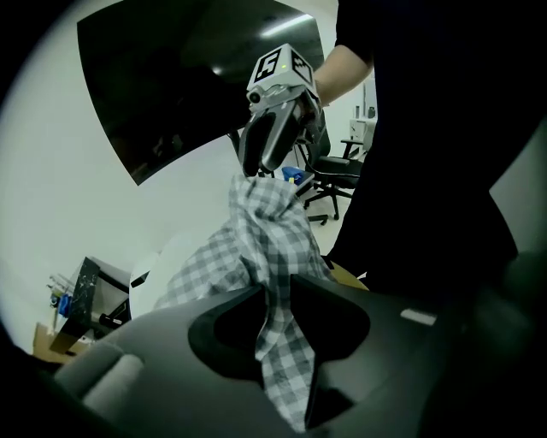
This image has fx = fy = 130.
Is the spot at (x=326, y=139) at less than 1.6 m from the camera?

yes

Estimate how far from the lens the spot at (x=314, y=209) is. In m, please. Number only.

1.42

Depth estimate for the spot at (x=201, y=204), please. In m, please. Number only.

0.91

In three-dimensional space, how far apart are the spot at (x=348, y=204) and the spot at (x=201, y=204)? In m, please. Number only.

1.49

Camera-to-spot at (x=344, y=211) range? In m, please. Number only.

1.31

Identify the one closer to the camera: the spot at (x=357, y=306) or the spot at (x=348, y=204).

spot at (x=357, y=306)

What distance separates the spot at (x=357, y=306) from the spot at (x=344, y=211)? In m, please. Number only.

1.46

